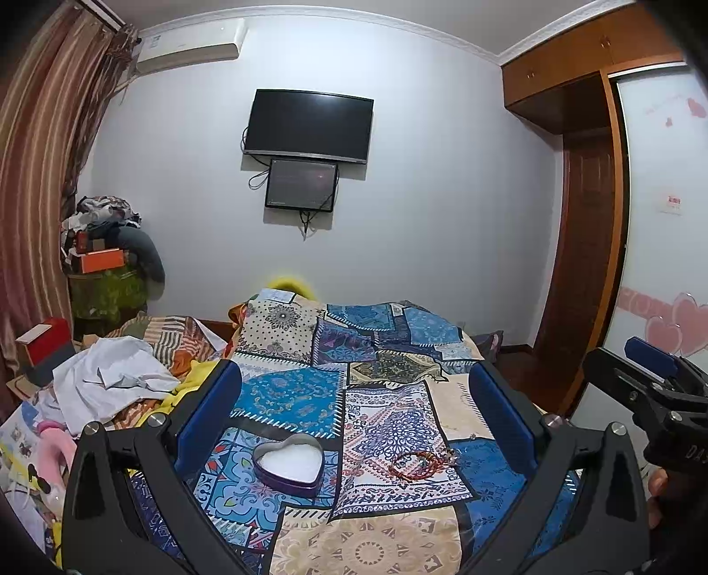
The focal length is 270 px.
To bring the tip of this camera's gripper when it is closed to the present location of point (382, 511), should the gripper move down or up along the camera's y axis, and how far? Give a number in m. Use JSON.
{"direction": "down", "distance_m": 0.206}

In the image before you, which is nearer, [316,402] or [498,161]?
[316,402]

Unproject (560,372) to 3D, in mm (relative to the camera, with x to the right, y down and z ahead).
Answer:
(1600, 676, 1585)

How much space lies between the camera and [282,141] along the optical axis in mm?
1363

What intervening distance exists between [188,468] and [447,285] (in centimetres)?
189.0

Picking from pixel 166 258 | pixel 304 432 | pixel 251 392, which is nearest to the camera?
pixel 304 432

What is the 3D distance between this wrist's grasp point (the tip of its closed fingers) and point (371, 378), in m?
0.506

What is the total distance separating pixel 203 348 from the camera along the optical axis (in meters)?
0.951

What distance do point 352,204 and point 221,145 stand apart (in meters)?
0.912

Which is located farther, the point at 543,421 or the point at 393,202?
the point at 393,202

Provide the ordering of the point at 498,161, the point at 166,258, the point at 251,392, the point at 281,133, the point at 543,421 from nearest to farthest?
the point at 543,421 < the point at 251,392 < the point at 281,133 < the point at 166,258 < the point at 498,161

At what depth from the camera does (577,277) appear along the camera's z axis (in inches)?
61.42

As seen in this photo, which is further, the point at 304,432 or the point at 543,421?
the point at 304,432

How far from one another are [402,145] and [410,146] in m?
0.057

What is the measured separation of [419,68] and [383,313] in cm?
169.0

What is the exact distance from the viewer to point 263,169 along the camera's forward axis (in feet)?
4.766

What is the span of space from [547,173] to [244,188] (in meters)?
2.342

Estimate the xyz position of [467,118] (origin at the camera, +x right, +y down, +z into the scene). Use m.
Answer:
(0.795, -1.183, 1.545)

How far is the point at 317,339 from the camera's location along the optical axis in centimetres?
80.6

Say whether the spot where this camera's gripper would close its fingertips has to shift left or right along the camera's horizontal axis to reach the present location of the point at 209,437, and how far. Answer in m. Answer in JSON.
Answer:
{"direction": "left", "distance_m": 0.051}

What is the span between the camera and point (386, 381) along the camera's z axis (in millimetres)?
559

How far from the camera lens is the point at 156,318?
961 mm

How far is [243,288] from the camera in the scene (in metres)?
1.604

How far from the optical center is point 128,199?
1.308 m

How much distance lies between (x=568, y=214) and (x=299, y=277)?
2.153 metres

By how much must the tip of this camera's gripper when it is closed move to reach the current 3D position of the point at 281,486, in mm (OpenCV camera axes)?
(-92, 218, 132)

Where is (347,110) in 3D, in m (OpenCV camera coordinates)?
(-0.043, -1.032, 1.372)
